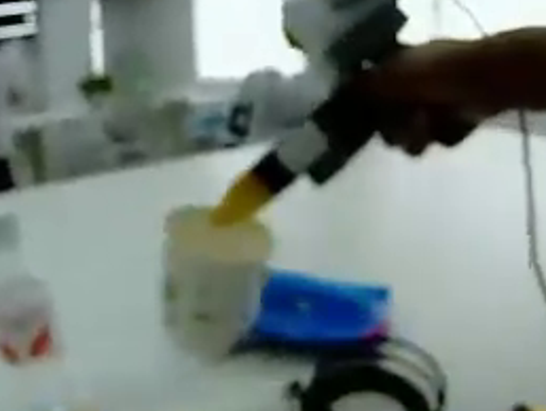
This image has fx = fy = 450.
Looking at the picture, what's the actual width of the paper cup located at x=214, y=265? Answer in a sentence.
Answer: It measures about 0.061 m.
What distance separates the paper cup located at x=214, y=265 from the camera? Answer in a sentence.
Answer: It's about 0.258 m away.
